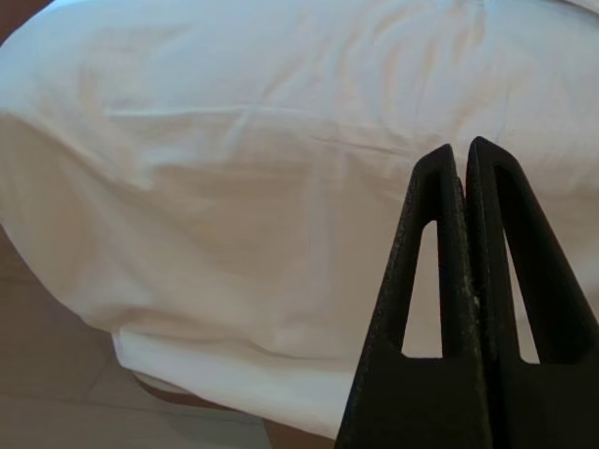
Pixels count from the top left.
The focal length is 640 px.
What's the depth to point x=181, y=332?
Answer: 21.7 in
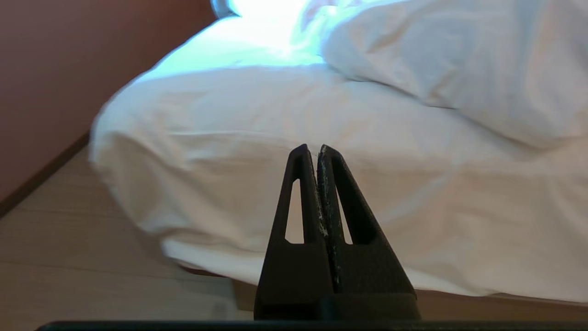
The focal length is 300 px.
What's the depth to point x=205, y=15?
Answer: 98.9 in
